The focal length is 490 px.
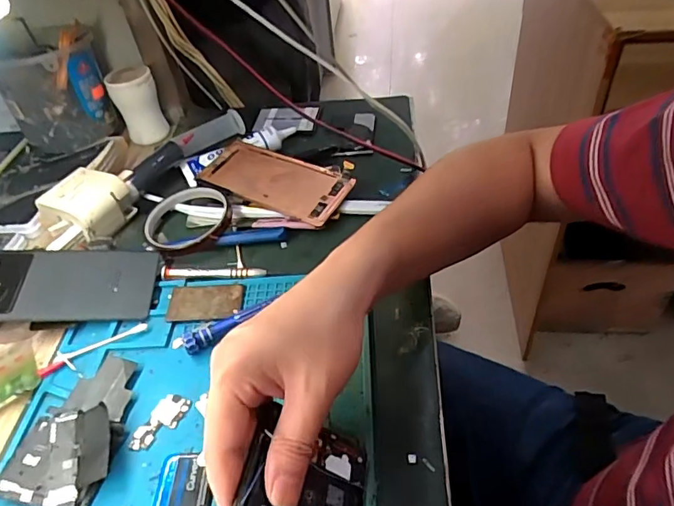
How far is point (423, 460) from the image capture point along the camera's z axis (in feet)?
0.999

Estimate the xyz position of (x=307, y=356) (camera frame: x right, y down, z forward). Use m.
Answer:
(-0.015, 0.052, 0.250)

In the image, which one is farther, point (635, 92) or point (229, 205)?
point (635, 92)

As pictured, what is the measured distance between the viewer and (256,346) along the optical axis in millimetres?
243

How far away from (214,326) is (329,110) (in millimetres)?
341

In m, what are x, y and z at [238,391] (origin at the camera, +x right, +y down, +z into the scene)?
(-0.048, 0.068, 0.241)

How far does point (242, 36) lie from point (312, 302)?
57.9 cm

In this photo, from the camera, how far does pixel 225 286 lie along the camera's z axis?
0.422 metres

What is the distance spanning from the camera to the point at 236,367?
0.241 m

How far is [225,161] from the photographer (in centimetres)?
52.3

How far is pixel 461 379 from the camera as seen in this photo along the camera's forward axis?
23.97 inches

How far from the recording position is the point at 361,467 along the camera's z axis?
293 mm

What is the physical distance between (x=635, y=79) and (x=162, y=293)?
0.686 meters

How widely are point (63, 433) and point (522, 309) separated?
1.016m

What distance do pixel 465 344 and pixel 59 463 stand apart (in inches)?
40.40

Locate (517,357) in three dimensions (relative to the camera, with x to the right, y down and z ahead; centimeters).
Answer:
(44.7, 25.8, 121.4)

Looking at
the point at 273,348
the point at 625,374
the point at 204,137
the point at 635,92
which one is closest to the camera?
the point at 273,348

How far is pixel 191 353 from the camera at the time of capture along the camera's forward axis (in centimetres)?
37.1

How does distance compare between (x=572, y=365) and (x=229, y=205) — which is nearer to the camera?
(x=229, y=205)

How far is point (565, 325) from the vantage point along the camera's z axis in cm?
116.7

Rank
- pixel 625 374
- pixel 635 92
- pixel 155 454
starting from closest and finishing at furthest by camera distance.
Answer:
pixel 155 454 < pixel 635 92 < pixel 625 374

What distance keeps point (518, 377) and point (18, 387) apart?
1.724 feet

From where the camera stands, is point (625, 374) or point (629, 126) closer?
point (629, 126)
